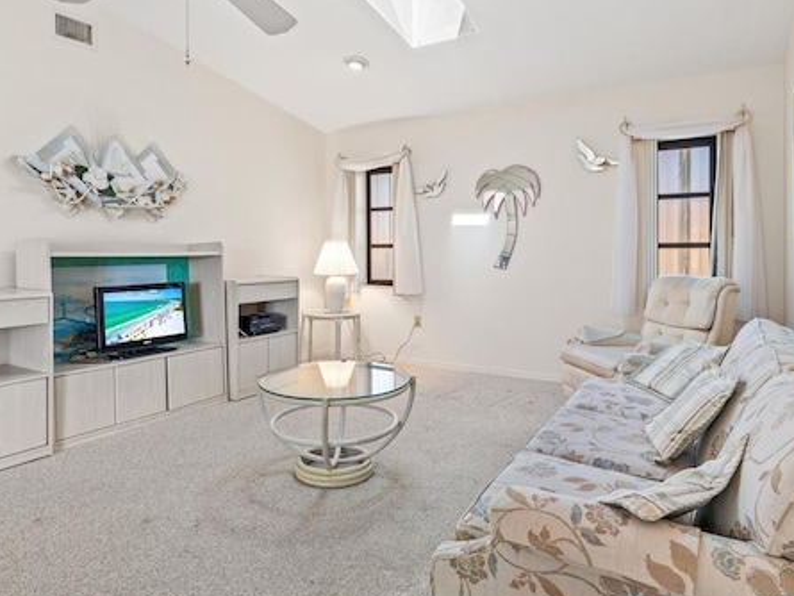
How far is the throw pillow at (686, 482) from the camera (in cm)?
120.1
